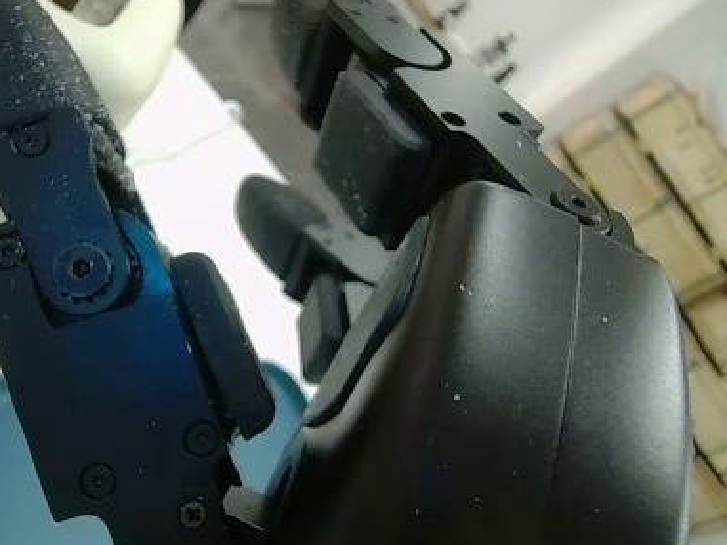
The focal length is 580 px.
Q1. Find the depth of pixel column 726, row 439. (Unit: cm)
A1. 274.3 cm.

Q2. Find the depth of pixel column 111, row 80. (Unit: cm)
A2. 13.9 cm.

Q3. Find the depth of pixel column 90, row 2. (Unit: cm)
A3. 15.7 cm.

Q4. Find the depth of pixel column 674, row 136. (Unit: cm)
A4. 274.4 cm.

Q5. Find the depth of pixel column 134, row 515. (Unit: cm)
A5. 6.2 cm.

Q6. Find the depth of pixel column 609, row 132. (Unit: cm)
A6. 285.4 cm.

